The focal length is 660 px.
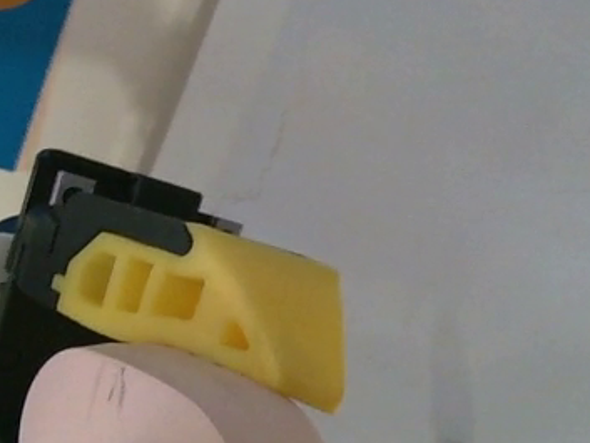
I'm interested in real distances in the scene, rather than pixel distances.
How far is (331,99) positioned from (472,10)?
131mm

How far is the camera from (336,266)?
0.485 metres

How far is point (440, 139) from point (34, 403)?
1.208 feet

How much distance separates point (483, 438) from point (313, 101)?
0.989 ft

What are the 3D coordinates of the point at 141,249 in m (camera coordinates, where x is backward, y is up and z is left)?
(-0.125, -0.006, 0.030)

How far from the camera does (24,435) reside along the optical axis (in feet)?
0.374

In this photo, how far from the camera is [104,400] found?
100mm

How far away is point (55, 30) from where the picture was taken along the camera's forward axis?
680 millimetres

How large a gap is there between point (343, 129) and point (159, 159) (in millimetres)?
285

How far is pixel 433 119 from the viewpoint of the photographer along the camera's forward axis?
1.474ft

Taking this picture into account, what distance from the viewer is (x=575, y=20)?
1.271 feet

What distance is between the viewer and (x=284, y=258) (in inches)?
4.84

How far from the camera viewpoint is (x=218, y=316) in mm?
112

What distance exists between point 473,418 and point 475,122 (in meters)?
0.181

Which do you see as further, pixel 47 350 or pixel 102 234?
pixel 47 350

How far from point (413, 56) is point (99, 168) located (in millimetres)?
351

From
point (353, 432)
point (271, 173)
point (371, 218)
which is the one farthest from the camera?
point (271, 173)

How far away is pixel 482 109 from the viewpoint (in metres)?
0.422

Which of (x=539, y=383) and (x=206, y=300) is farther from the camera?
(x=539, y=383)

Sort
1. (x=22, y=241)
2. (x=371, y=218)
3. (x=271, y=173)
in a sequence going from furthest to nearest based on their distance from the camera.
(x=271, y=173) → (x=371, y=218) → (x=22, y=241)

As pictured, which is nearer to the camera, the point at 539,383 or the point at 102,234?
the point at 102,234

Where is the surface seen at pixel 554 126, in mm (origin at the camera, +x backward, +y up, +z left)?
(-381, 54, -146)

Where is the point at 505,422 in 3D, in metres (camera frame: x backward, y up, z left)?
(-0.358, -0.110, -0.115)
